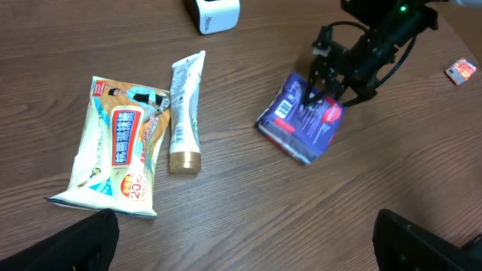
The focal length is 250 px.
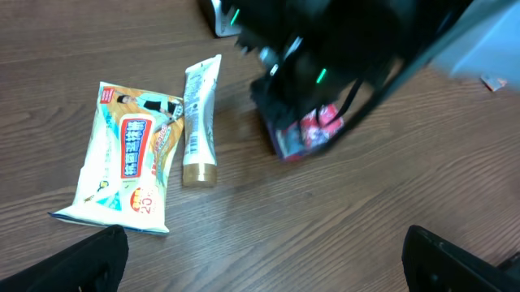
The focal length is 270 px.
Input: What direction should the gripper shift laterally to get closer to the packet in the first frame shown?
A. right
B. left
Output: B.
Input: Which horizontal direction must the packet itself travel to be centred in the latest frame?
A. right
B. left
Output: A.
